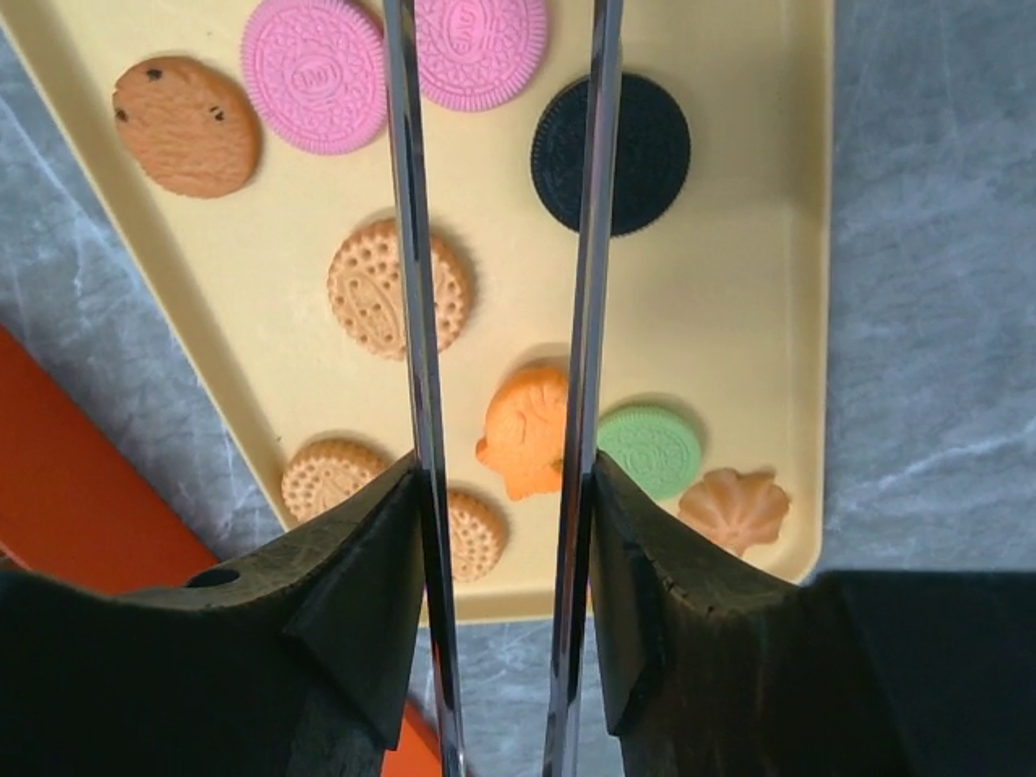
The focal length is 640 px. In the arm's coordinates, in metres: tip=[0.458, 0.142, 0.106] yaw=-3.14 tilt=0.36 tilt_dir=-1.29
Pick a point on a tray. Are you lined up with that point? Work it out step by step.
Tray: at (717, 292)
Where the gripper would land: (542, 316)
Offset right in the image: about 0.058 m
Offset up in the image: about 0.011 m
Image right, in the arm's axes = (cos(yaw), sin(yaw)) = (cos(-3.14), sin(-3.14)) = (-1.000, -0.002)
Image up, in the arm's axes = (-sin(yaw), cos(yaw)) = (0.002, -1.000)
Move = offset right * image right + offset up * image up = 0.058 * (-1.000, -0.002) + 0.011 * (0.002, -1.000) = (-0.058, -0.011) m
Target = tip + move = (0.458, 0.142) + (-0.058, -0.011) = (0.400, 0.131) m
Length of the move = sqrt((-0.058)^2 + (-0.011)^2) = 0.059 m
Lined up (within 0.02 m)? 0.059 >= 0.02, so no
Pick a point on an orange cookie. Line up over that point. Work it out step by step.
Orange cookie: at (523, 444)
Where the gripper would land: (542, 316)
Offset right in the image: about -0.006 m
Offset up in the image: about -0.045 m
Image right, in the arm's axes = (cos(yaw), sin(yaw)) = (cos(-3.14), sin(-3.14)) = (-1.000, -0.002)
Image up, in the arm's axes = (-sin(yaw), cos(yaw)) = (0.002, -1.000)
Move = offset right * image right + offset up * image up = -0.006 * (-1.000, -0.002) + (-0.045) * (0.002, -1.000) = (0.006, 0.045) m
Target = tip + move = (0.458, 0.142) + (0.006, 0.045) = (0.464, 0.187) m
Length of the move = sqrt(0.006^2 + 0.045^2) = 0.045 m
Lined up before the move (within 0.02 m)? 0.045 >= 0.02, so no
